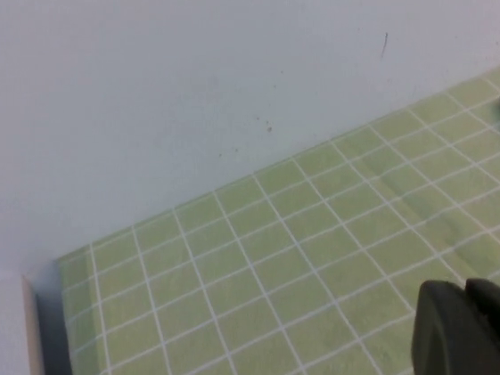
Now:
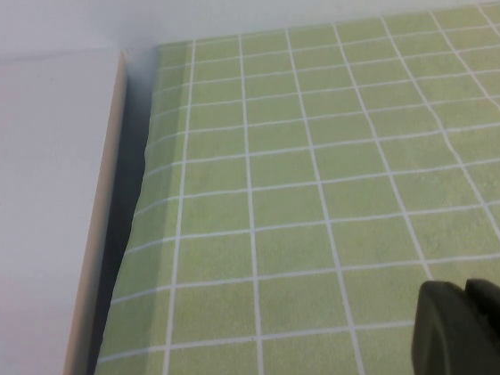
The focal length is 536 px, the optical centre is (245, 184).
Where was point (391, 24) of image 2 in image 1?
[264, 181]
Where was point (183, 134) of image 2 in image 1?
[106, 372]
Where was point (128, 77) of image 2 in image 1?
[36, 296]
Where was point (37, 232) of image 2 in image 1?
out of view
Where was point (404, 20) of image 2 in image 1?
[273, 173]
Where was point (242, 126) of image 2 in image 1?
[160, 343]
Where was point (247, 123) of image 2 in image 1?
[164, 338]
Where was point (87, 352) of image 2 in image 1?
out of view
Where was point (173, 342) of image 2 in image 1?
out of view
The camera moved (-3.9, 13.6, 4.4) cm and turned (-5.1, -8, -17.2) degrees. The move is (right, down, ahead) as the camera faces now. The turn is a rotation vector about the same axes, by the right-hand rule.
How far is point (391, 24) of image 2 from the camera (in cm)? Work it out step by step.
Match in image 1: (264, 181)
Lens distortion: small
With the camera's turn undone = (264, 181) rotated by (5.1, 8, 17.2) degrees = (346, 151)
Shift in y = 151 - 24 = 127 px
Pixels from centre = 151 - 184 = -33 px
Depth = (focal length * move down - pixels from centre * move ahead) / shift = (536 * 13.6 - (-33) * 4.4) / 127 = (7289.6 - (-145.2)) / 127 = 7434.8 / 127 = 58.5 cm
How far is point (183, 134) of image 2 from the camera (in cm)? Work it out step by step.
Match in image 1: (106, 372)
Lens distortion: small
With the camera's turn undone = (106, 372) rotated by (5.1, 8, 17.2) degrees = (145, 280)
Shift in y = 280 - 134 = 146 px
Pixels from centre = 280 - 184 = 96 px
Depth = (focal length * move down - pixels from centre * move ahead) / shift = (536 * 13.6 - 96 * 4.4) / 146 = (7289.6 - 422.4) / 146 = 6867.2 / 146 = 47.0 cm
